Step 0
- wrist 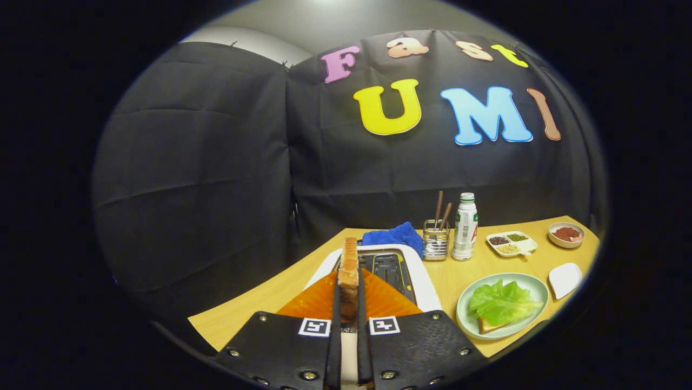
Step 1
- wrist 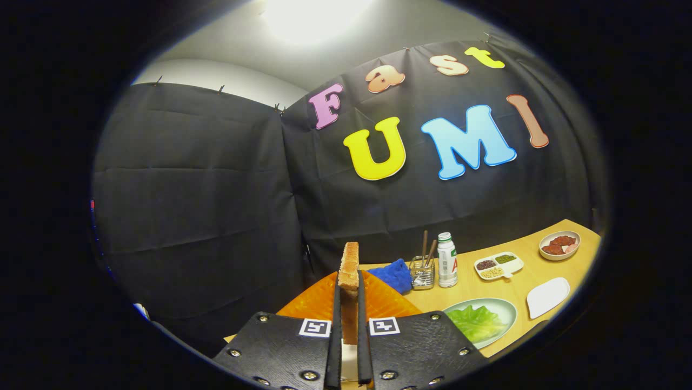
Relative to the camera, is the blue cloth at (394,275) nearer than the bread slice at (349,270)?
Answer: No.
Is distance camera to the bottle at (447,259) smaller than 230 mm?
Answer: No.
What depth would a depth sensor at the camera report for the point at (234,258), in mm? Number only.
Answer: 667
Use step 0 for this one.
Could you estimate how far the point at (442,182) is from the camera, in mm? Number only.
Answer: 605
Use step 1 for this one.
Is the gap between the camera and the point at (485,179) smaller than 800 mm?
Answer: Yes.
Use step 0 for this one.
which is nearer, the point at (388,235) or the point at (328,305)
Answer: point at (328,305)
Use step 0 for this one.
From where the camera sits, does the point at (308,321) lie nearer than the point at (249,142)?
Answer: Yes.
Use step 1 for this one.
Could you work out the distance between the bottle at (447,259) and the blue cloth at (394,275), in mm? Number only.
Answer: 186
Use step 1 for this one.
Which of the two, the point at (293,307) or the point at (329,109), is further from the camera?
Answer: point at (329,109)
